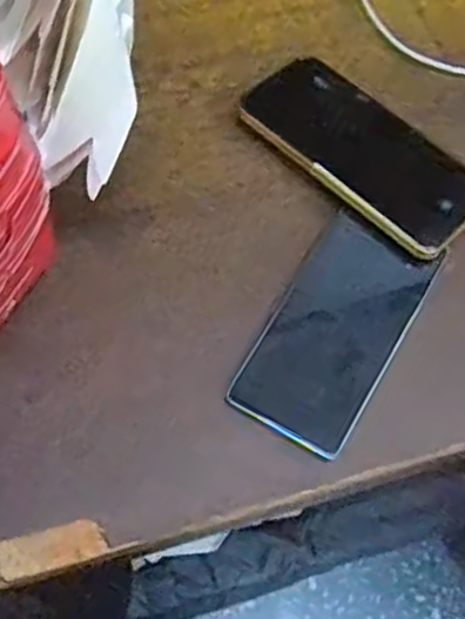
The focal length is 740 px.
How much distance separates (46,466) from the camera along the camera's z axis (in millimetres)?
444

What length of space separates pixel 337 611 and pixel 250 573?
0.208m

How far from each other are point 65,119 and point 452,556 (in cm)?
99.9

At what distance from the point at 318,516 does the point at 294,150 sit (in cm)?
64.4

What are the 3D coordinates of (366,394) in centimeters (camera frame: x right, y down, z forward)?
(8.0, 5.1, 44.3)

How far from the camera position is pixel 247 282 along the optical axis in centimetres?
47.5

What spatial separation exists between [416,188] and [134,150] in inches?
7.43

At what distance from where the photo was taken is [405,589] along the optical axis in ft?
3.789

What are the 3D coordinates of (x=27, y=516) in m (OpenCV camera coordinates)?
(-0.122, 0.123, 0.433)

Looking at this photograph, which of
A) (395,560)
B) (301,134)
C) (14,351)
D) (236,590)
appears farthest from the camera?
(395,560)

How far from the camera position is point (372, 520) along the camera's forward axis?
3.420 ft

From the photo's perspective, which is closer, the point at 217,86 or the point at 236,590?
the point at 217,86

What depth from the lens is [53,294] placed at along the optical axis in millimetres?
465

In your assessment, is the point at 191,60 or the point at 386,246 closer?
the point at 386,246

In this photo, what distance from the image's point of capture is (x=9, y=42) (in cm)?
33.5

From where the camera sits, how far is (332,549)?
1.028m

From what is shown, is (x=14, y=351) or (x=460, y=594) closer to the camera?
(x=14, y=351)

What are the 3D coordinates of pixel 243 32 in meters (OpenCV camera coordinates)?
(0.008, -0.205, 0.562)

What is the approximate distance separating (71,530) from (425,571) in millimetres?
902

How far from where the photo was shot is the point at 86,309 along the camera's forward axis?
466mm

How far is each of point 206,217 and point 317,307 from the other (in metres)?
0.096

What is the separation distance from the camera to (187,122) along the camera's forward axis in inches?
20.62

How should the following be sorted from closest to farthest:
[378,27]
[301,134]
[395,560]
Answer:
[301,134] → [378,27] → [395,560]
